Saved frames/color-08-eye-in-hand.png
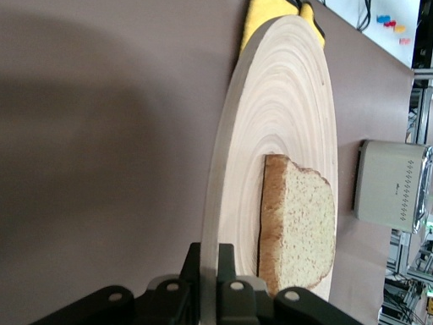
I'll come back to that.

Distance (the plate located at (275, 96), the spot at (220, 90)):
22 cm
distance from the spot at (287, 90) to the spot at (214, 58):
21 cm
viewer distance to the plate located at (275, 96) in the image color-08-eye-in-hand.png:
23 cm
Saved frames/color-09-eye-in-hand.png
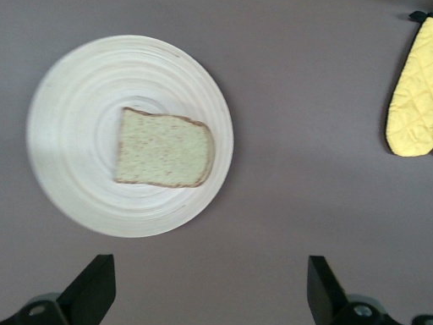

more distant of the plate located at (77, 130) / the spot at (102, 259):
the plate located at (77, 130)
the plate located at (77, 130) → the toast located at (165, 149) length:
14 cm
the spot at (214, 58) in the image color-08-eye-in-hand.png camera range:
42 cm
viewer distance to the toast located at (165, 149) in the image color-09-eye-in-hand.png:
50 cm
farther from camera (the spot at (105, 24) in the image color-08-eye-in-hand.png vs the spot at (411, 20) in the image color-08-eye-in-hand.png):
the spot at (411, 20) in the image color-08-eye-in-hand.png
